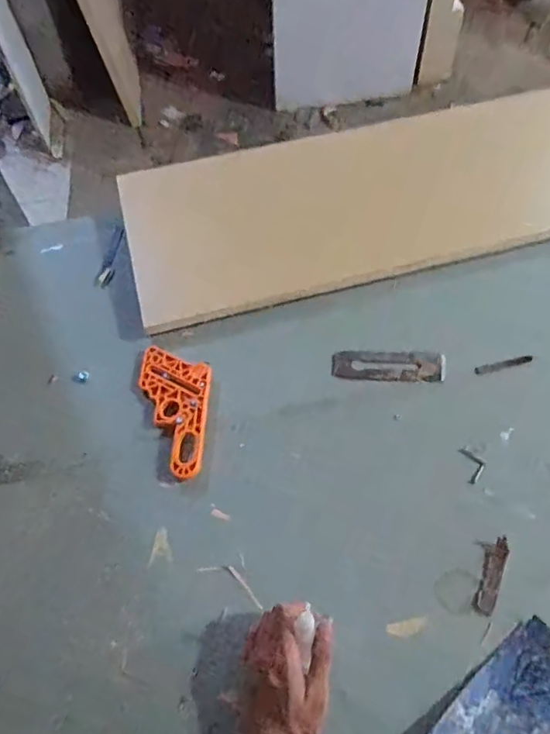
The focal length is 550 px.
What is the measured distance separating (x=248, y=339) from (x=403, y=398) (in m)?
0.222

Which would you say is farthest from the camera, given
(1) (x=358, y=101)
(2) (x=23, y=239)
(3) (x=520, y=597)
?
(1) (x=358, y=101)

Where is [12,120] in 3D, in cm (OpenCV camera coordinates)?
(-117.7, -110.5, 247.1)

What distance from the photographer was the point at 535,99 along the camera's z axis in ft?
3.101

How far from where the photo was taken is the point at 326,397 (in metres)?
0.718

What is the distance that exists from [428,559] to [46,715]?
42.4cm

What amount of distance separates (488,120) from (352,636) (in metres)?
0.868

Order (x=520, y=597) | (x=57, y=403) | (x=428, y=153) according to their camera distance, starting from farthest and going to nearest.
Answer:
1. (x=428, y=153)
2. (x=57, y=403)
3. (x=520, y=597)

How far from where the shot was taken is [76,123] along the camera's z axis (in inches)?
92.86

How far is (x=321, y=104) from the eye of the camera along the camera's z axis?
243.7 centimetres

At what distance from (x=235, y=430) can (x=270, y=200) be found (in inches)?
21.55

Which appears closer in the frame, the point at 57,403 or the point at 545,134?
the point at 57,403

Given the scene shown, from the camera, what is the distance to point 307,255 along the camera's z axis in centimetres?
111.2

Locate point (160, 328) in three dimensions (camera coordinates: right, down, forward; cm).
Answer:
(-16.0, -5.4, 77.2)

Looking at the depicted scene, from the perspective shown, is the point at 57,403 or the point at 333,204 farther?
the point at 333,204

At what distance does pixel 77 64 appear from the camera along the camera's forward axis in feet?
7.477

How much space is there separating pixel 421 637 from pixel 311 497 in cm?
18.5

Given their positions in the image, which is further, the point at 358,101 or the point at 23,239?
the point at 358,101

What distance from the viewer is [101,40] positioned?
2.125 metres

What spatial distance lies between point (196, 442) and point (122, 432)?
0.329 feet

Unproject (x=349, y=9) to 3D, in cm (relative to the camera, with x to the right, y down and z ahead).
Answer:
(29.4, -140.3, 216.4)

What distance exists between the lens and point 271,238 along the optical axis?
1.093m

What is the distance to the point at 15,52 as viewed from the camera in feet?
6.994
